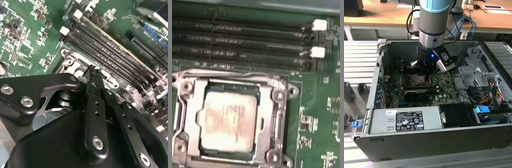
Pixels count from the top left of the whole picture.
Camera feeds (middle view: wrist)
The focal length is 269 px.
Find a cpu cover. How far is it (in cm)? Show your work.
Location: (189, 123)
Edge pixels: (175, 117), (284, 126)
Apparent size = sqrt((284 - 175)**2 + (126 - 117)**2) = 109 px
True size ~ 8.3 cm
Depth = focal length * true size / apparent size = 269 * 8.3 / 109 = 20.5 cm
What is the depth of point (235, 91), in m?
0.206
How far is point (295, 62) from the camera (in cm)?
20.6
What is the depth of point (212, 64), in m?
0.210
